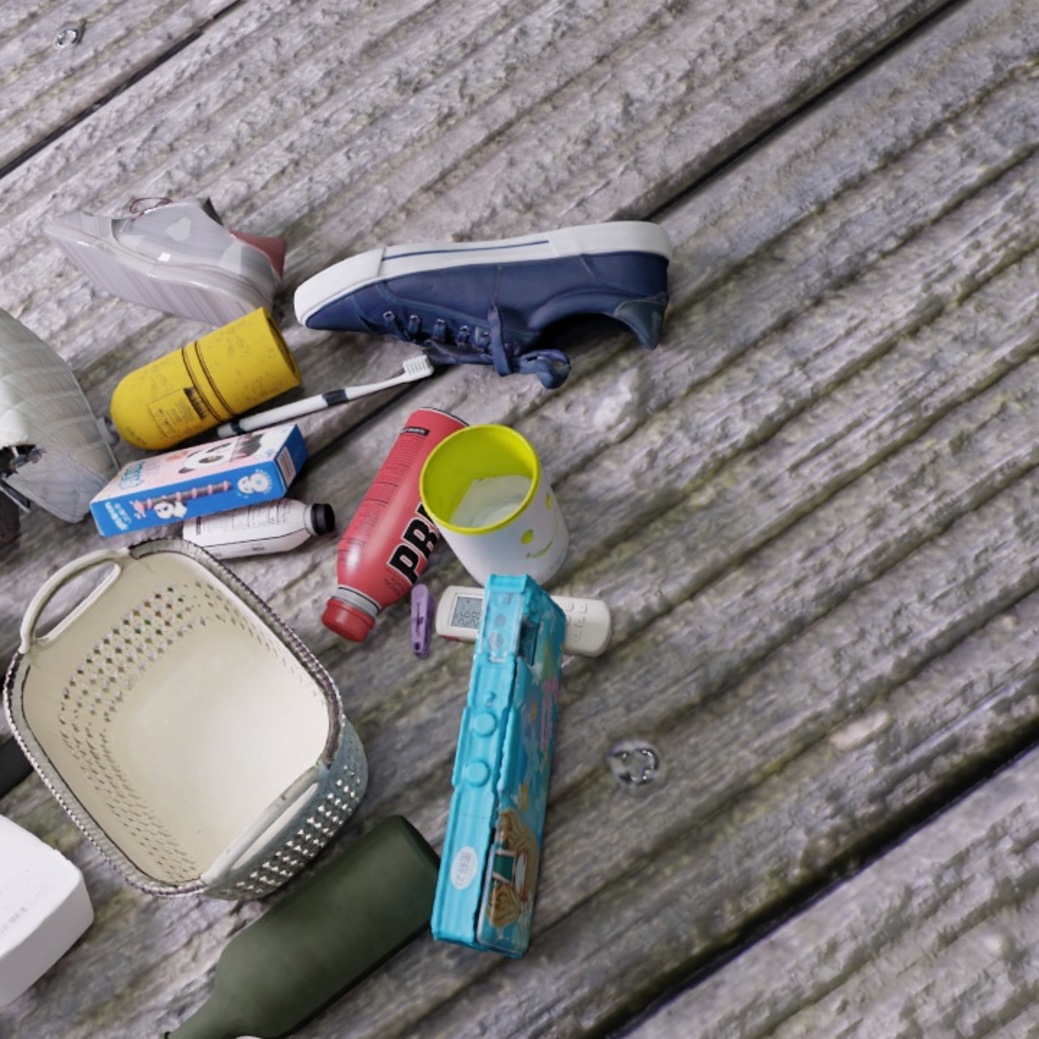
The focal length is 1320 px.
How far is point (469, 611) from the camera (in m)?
0.92
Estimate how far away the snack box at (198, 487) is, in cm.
103.2
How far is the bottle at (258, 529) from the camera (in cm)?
101.6
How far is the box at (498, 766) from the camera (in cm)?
83.1
